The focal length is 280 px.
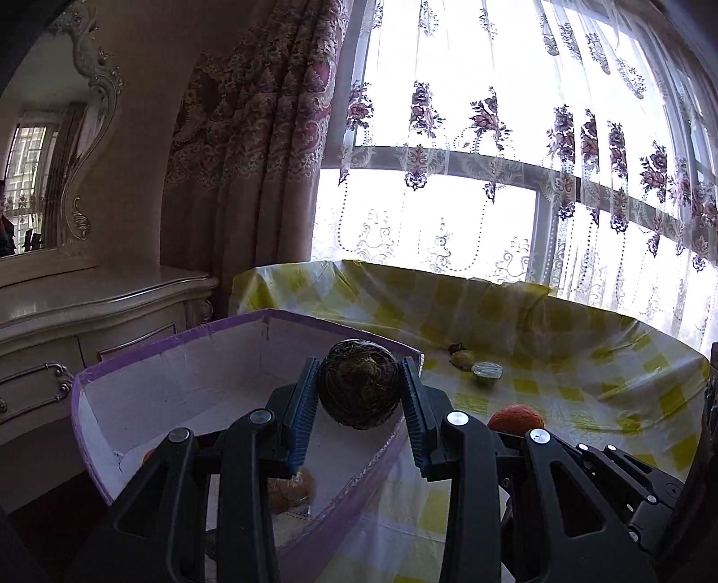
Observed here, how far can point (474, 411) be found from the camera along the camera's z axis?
15.28 inches

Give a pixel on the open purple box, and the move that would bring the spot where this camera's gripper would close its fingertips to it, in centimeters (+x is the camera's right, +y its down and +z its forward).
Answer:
(180, 345), offset (-21.6, 2.3, 14.7)

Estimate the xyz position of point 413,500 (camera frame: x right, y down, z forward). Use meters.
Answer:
(0.054, 0.208, 0.225)

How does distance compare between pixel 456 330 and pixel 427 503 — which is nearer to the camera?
pixel 427 503

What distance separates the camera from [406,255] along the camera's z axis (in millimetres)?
714

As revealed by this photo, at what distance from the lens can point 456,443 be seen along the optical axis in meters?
0.068

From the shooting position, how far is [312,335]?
15.22 inches

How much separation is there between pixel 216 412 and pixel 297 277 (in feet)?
0.901

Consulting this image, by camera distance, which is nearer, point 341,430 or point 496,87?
point 341,430

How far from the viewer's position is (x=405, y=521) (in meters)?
0.198

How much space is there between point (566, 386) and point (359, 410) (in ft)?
1.914

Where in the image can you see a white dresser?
(90, 314)

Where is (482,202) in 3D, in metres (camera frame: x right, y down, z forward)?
(0.312, -0.243, 0.632)

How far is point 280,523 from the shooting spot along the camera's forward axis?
16.2 cm

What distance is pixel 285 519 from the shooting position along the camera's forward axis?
178mm

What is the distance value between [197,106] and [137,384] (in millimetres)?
934

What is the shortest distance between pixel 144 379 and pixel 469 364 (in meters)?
0.551

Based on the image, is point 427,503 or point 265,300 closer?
point 427,503

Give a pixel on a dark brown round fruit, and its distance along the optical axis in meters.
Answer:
(359, 384), 0.105 meters

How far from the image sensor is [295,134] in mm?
529
